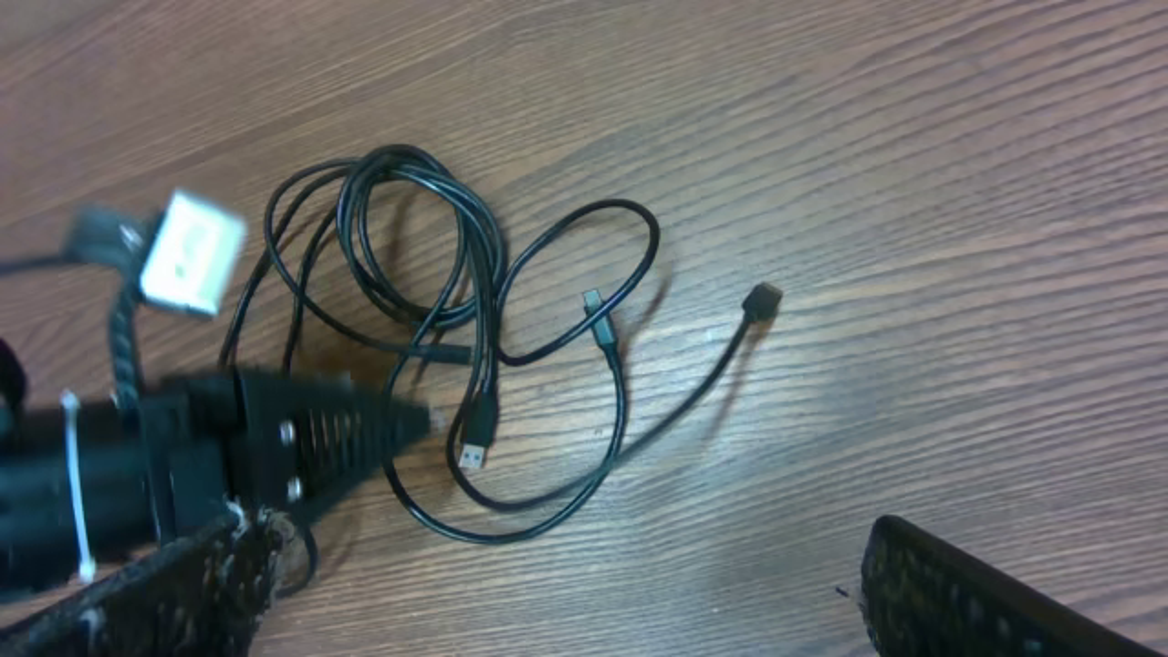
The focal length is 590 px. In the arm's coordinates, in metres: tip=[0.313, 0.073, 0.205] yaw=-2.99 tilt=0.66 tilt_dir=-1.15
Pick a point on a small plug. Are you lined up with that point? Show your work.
Small plug: pixel (760, 303)
Going straight down, the gripper lands at: (667, 477)
Offset right in the image: about 0.050 m
Offset up in the image: about 0.087 m
Image right, in the arm's axes = (cos(yaw), sin(yaw)) = (cos(-2.99), sin(-2.99)) = (-0.989, -0.151)
Image up, in the arm's axes = (-sin(yaw), cos(yaw)) = (0.151, -0.989)
Move = offset right * image right + offset up * image up = 0.050 * (-0.989, -0.151) + 0.087 * (0.151, -0.989) = (-0.036, -0.094) m
Target = tip + move = (0.313, 0.073) + (-0.036, -0.094) = (0.277, -0.021) m
Distance to move = sqrt((-0.036)^2 + (-0.094)^2) = 0.101 m
Lined up (within 0.02 m)? 0.101 >= 0.02, so no
